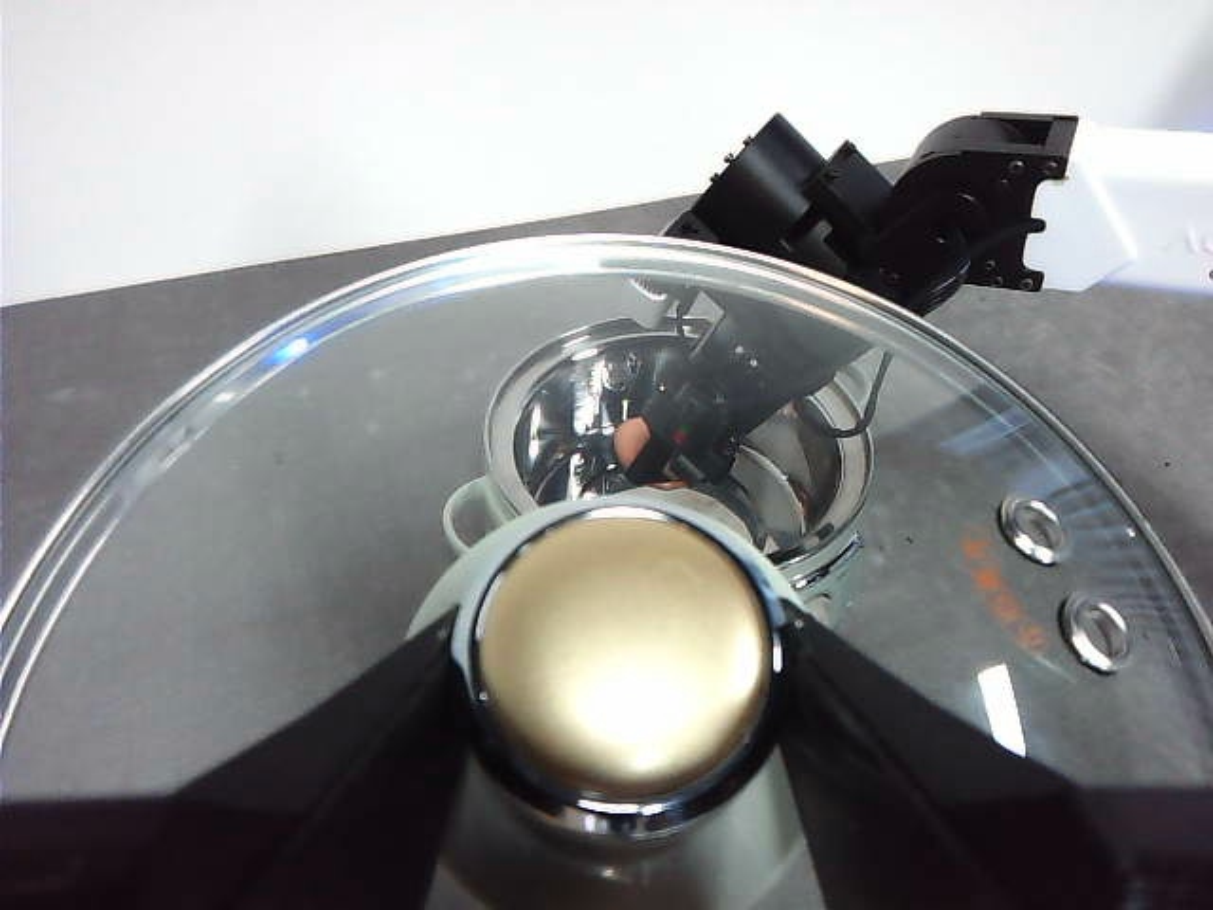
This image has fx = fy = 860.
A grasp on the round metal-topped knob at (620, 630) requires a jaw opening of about 3.6 cm.
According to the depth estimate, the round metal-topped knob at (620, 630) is 10.3 cm from the camera.
